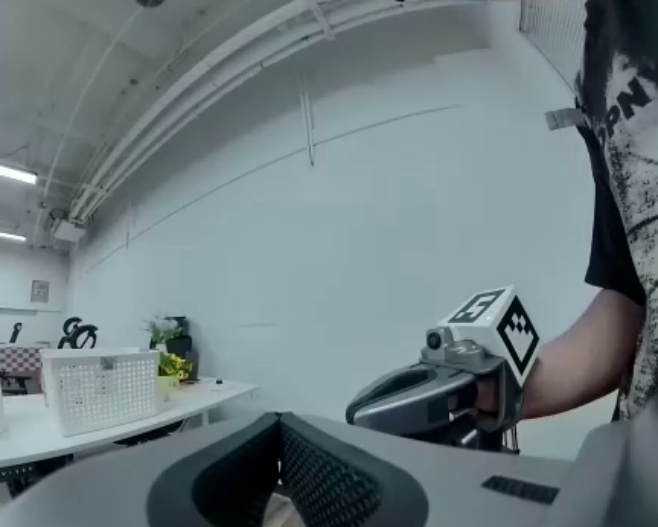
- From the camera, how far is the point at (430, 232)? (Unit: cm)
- Somewhere near 111.0 centimeters.
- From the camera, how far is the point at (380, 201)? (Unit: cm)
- Somewhere near 122.5 centimeters.
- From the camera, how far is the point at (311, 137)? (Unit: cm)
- Somewhere near 147.0 centimeters.
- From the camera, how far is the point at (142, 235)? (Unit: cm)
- Somewhere near 209.4 centimeters.
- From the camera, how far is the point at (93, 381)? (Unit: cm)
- Somewhere near 34.3 centimeters.
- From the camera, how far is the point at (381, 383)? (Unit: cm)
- Somewhere near 19.3 centimeters.
